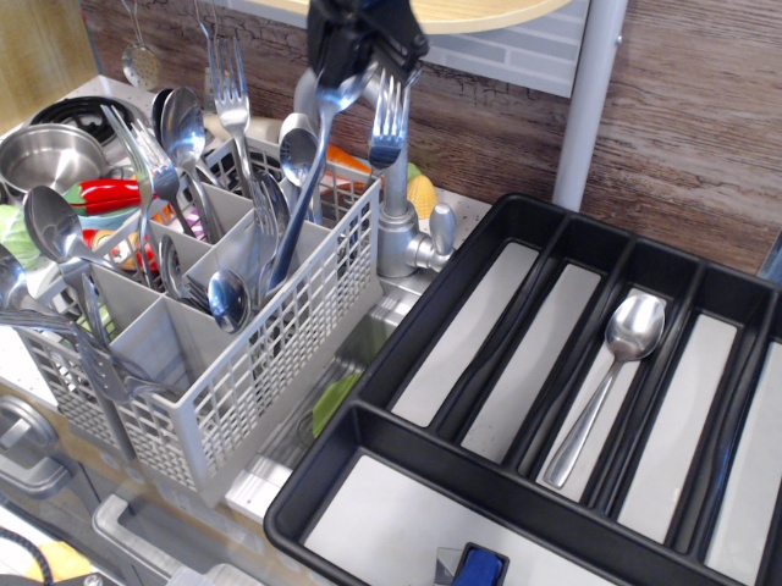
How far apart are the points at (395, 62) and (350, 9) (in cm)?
3.5
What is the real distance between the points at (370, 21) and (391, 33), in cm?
1.3
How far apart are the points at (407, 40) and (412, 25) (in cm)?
1.2
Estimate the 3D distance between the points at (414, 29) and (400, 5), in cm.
1.7
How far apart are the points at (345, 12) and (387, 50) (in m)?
0.03
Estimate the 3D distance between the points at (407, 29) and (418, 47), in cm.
1.2
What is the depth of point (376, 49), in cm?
39.6
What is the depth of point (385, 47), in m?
0.40
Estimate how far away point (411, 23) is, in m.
0.38
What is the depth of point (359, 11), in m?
0.38
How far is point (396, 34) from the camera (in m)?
0.38
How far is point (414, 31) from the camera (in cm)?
38.1
